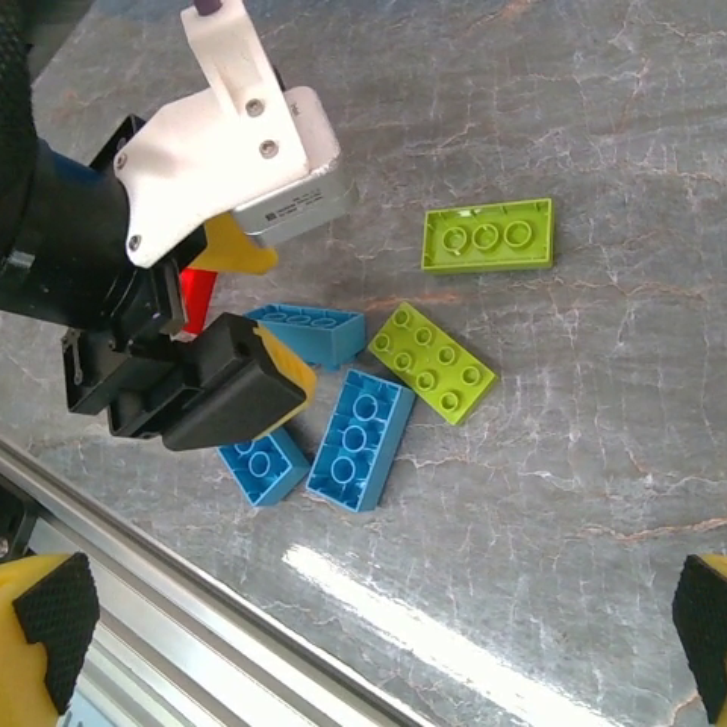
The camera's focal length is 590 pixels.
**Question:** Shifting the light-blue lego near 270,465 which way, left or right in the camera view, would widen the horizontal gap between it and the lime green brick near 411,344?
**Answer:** left

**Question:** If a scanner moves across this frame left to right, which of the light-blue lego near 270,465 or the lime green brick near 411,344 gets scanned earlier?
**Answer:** the light-blue lego

